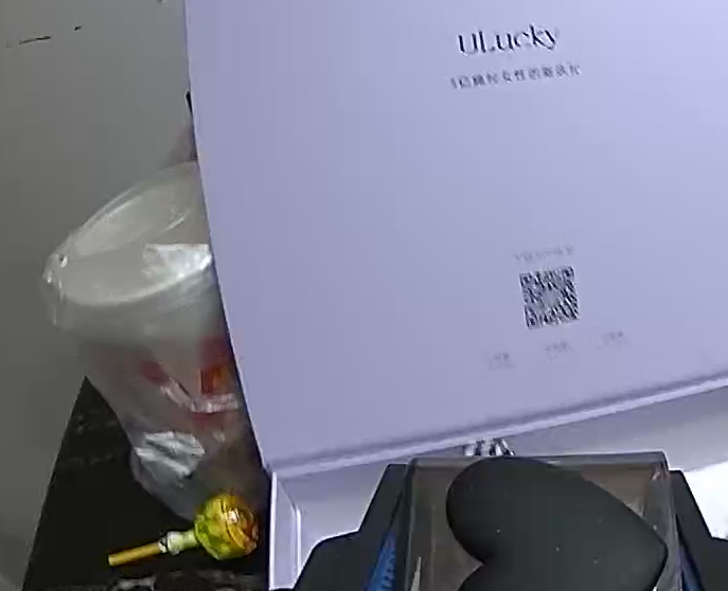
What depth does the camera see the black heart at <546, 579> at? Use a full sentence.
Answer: The black heart at <546, 579> is at a depth of 3.2 in.
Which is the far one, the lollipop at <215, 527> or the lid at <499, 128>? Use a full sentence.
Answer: Between the lollipop at <215, 527> and the lid at <499, 128>, the object deeper in the scene is the lollipop.
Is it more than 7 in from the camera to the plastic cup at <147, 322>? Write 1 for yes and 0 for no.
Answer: 1
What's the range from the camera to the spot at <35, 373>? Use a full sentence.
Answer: The depth at the spot at <35, 373> is 21.0 in.
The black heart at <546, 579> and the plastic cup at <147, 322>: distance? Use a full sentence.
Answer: A string stretched from the black heart at <546, 579> to the plastic cup at <147, 322> would measure 7.2 in.
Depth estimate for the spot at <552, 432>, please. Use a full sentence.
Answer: In camera coordinates, the spot at <552, 432> has a depth of 8.9 in.
